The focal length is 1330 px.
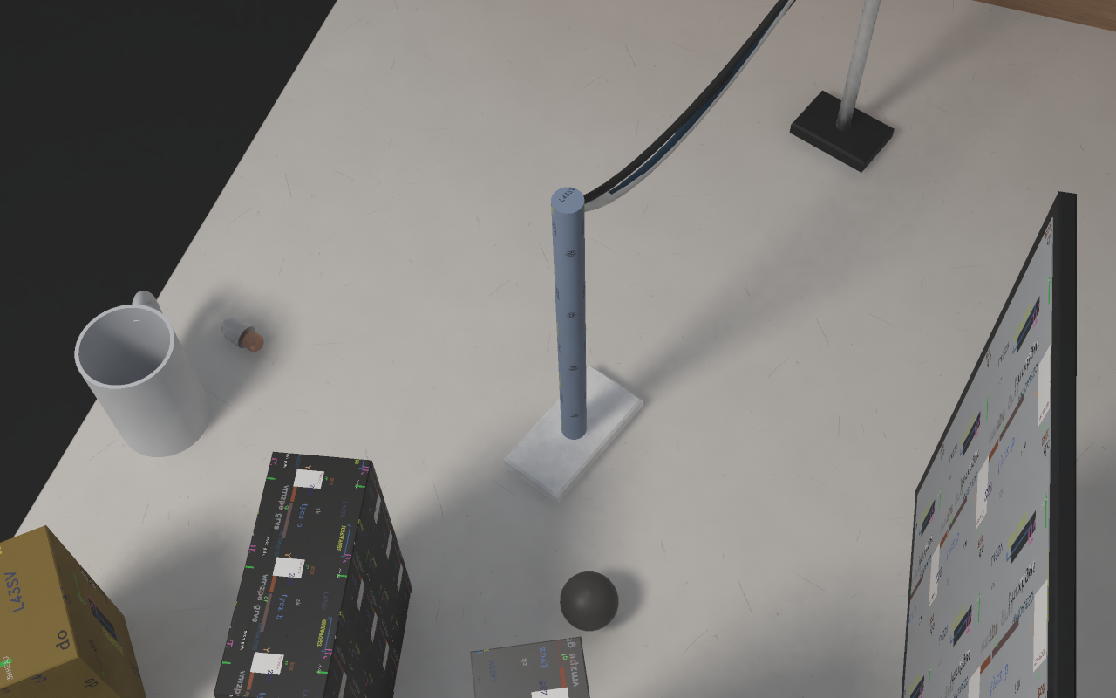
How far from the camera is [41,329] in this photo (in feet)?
6.105

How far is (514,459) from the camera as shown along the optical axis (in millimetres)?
1035

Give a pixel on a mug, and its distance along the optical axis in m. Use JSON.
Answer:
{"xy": [154, 400], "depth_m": 0.993}

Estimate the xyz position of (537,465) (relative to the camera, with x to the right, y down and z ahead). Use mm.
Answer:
(-16, 90, 1032)

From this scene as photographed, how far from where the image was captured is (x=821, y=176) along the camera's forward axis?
1.192 meters

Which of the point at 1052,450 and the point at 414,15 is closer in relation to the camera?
the point at 1052,450

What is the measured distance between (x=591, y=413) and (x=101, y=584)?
1.299 feet

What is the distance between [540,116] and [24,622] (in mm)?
649

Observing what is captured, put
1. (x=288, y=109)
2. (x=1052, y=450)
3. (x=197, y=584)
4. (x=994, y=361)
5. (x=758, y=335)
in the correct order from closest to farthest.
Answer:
1. (x=1052, y=450)
2. (x=994, y=361)
3. (x=197, y=584)
4. (x=758, y=335)
5. (x=288, y=109)

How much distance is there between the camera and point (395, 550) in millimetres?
917

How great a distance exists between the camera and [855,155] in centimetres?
118.5

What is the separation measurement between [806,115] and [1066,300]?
0.666 meters

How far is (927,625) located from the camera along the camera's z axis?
75.2 cm

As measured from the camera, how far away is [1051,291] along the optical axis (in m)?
0.586

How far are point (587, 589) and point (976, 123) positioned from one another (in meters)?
0.591

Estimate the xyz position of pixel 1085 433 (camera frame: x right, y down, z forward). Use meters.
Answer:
(0.417, 0.067, 1.052)

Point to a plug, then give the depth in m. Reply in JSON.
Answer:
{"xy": [241, 334], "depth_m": 1.097}

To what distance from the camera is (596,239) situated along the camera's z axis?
3.812ft

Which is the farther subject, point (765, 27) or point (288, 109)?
point (288, 109)
